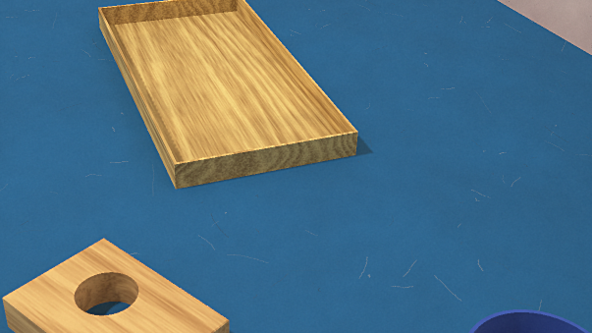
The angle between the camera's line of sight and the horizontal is 34 degrees.
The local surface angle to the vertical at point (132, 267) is 90 degrees.
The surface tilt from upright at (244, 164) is 0 degrees.
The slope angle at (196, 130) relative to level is 0 degrees.
